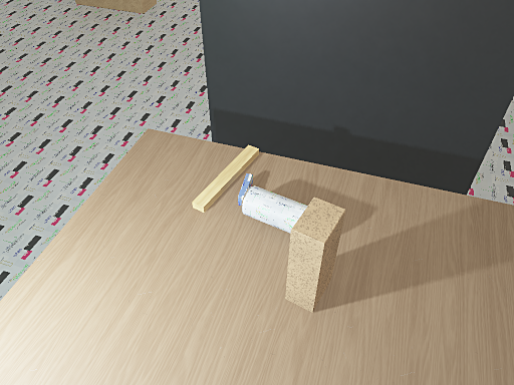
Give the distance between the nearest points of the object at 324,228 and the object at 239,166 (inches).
8
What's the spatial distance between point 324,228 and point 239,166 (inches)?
13
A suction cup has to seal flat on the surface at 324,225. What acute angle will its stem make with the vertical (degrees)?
0
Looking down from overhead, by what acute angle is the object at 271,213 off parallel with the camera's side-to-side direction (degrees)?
29
